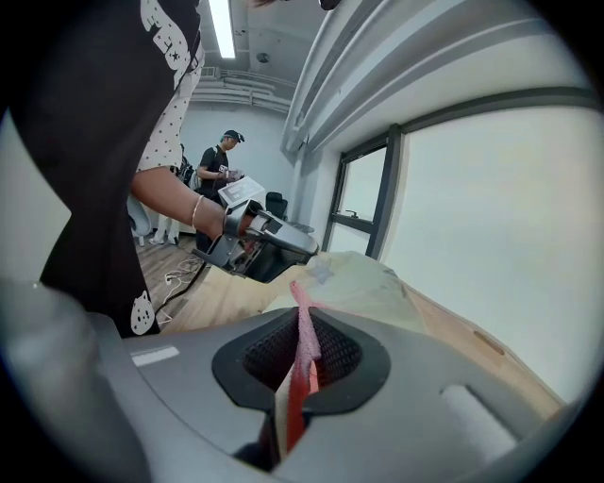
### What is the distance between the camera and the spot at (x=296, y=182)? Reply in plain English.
About 2.31 meters from the camera.

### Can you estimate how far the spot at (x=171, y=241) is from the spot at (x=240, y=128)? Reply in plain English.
I'd say 2.31 meters.

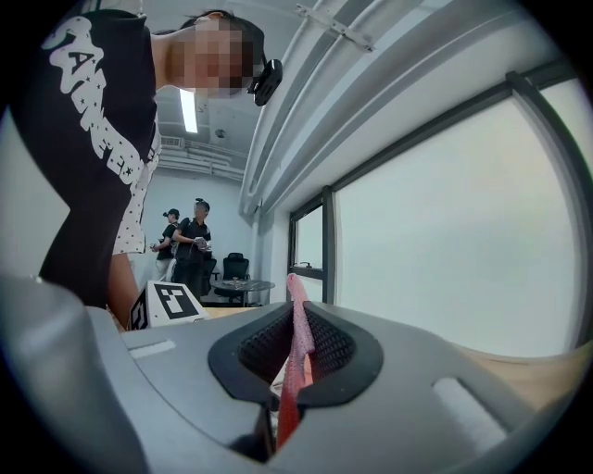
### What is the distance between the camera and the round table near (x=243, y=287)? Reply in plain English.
About 1.35 meters from the camera.

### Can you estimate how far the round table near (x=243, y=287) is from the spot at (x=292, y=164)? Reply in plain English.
I'd say 1.36 meters.

